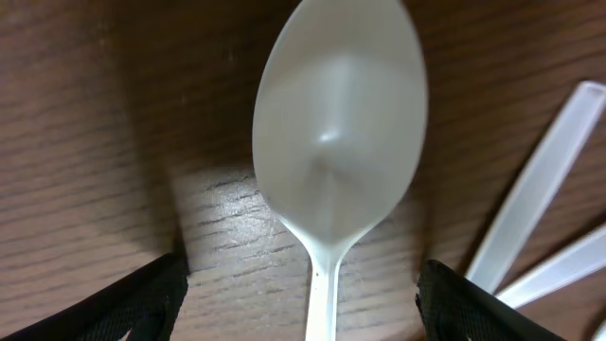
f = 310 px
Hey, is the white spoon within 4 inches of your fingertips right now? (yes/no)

Yes

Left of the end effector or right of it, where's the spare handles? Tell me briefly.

Right, no doubt.

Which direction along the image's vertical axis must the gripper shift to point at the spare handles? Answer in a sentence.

Head up to aim at the spare handles.

